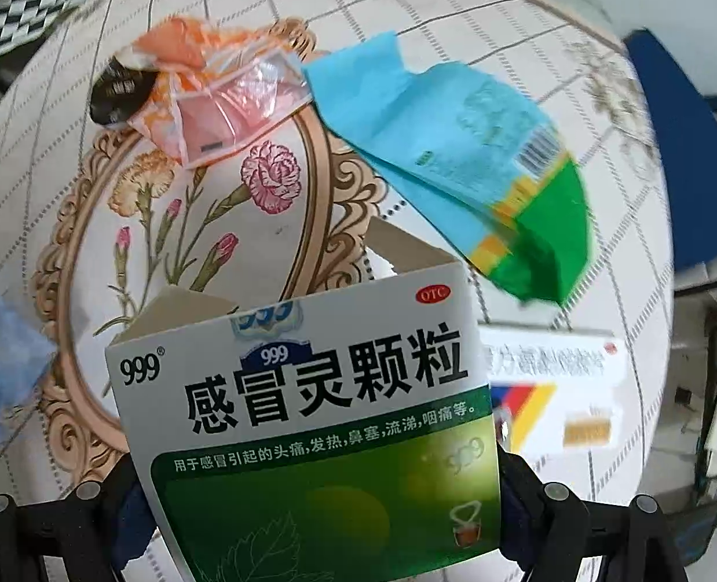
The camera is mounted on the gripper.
Going straight from the medicine box located at column 307, row 424 to the surface at column 424, row 281 covers 37 mm.
The z-distance from the camera to the medicine box located at column 307, row 424 is 68 mm.
Of the surface at column 302, row 372 and the surface at column 542, row 204, the more remote from the camera is the surface at column 542, row 204.
Measured from the camera, the farther of the surface at column 51, row 370 and the surface at column 403, row 363 is the surface at column 51, row 370.
